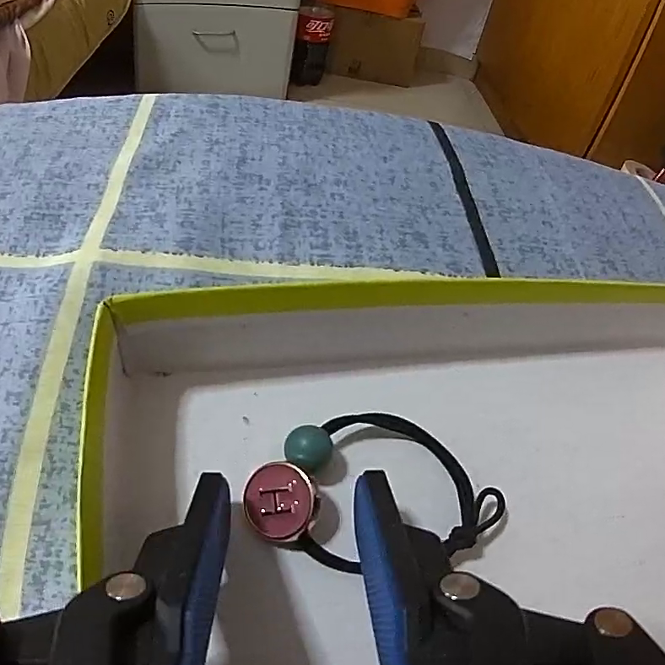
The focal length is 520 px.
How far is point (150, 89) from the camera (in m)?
1.143
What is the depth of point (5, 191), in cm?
19.2
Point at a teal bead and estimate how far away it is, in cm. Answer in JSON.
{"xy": [308, 445], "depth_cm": 13.2}
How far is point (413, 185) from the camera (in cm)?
22.3
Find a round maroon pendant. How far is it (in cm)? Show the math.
Pixel: (280, 498)
Endpoints: (252, 474), (307, 528)
Apparent span = sqrt((307 - 252)**2 + (528 - 474)**2) = 77 px
Real span ~ 1.9 cm
Distance = focal length * real span / apparent span = 520 * 1.9 / 77 = 12.8 cm
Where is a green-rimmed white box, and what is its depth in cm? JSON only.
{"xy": [552, 387], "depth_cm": 16.6}
